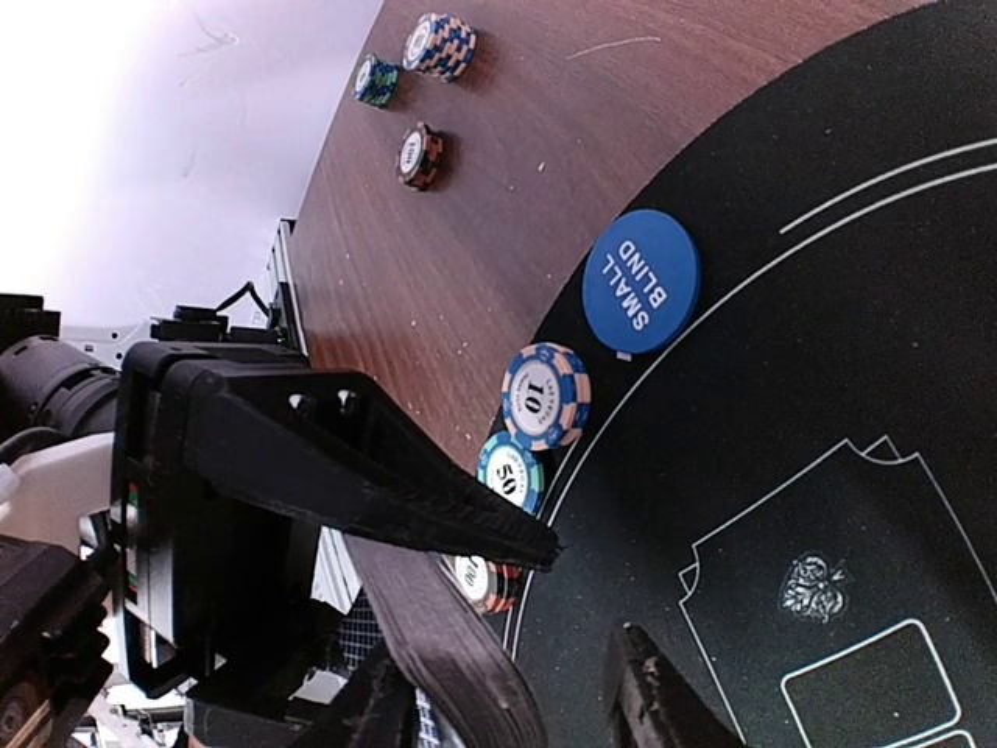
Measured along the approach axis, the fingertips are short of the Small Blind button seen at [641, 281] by 104 mm.
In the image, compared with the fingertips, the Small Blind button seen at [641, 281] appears higher.
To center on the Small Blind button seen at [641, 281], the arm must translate right.
